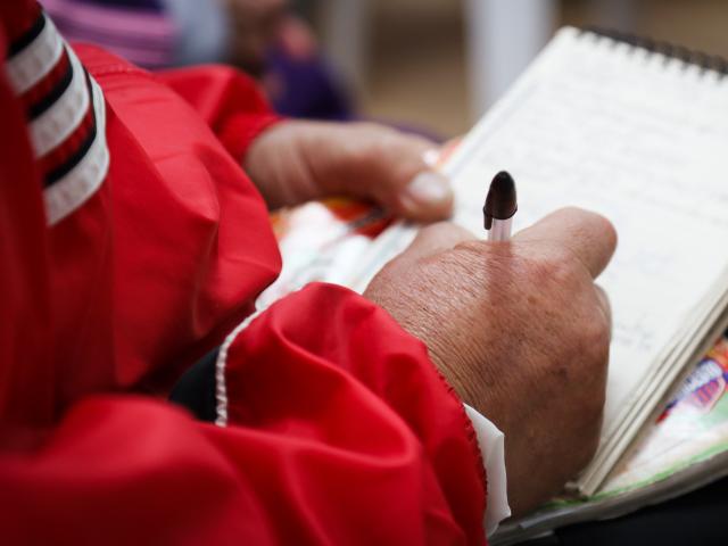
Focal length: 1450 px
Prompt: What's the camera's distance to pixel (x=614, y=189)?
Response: 59.9 centimetres

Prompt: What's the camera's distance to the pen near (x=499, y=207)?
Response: 49.8 centimetres

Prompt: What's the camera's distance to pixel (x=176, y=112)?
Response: 53.5 centimetres

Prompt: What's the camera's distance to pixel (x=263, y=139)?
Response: 64.8 centimetres

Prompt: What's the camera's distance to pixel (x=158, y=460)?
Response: 40.0 centimetres

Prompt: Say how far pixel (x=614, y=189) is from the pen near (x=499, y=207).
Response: 11.6 centimetres

